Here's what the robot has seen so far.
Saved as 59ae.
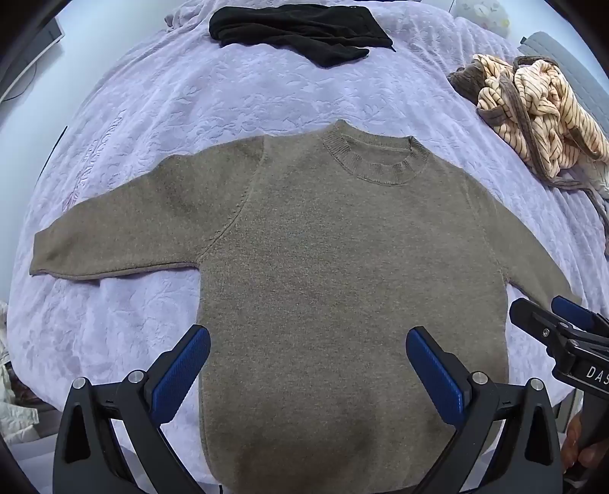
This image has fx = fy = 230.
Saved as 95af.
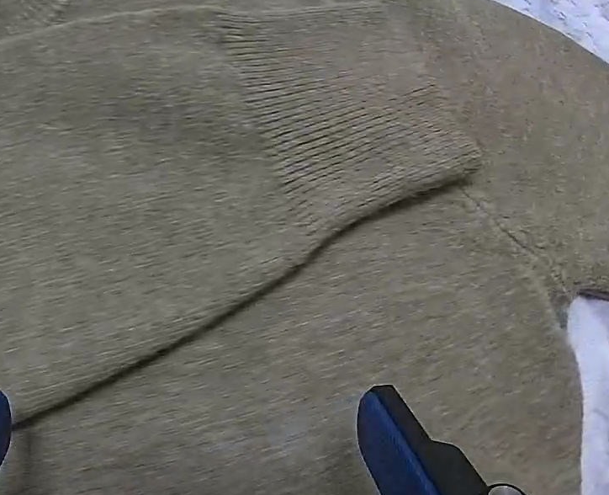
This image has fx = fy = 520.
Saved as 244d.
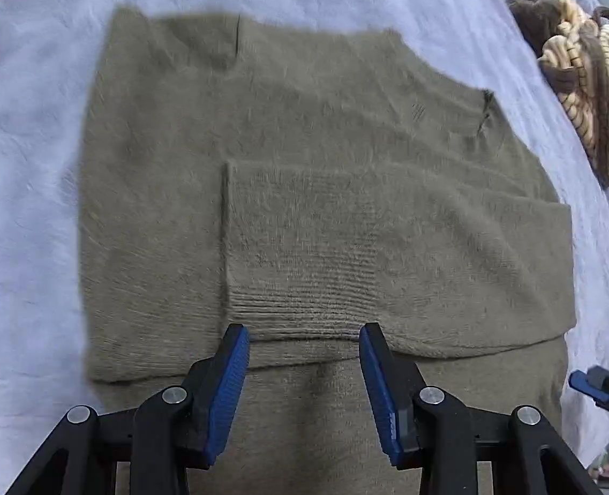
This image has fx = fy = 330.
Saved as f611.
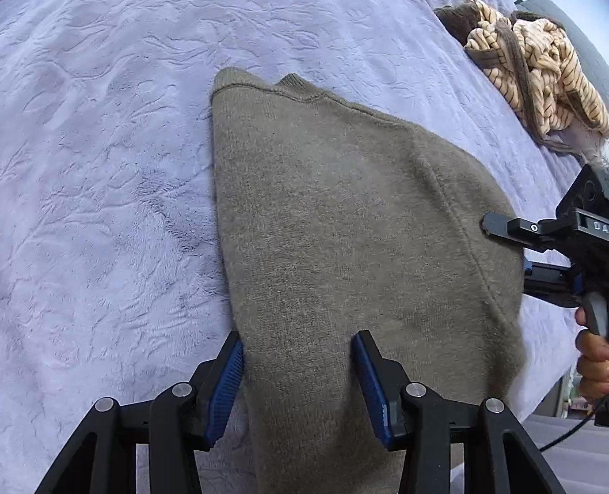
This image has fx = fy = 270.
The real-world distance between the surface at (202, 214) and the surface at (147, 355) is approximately 80 mm.
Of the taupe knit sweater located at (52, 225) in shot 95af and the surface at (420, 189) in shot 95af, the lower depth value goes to the taupe knit sweater located at (52, 225) in shot 95af.
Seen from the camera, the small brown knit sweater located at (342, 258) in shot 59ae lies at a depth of 248 mm.
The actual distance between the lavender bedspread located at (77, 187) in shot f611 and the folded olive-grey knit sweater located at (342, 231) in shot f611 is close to 153 mm.
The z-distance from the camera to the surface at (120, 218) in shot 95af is 143 mm.
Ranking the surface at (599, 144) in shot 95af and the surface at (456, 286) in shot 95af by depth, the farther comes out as the surface at (599, 144) in shot 95af.
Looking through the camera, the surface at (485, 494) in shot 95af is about 82 mm away.
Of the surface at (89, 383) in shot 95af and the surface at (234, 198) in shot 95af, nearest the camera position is the surface at (89, 383) in shot 95af.
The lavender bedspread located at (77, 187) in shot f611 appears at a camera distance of 111 mm.
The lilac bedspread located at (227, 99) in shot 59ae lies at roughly 309 mm from the camera.
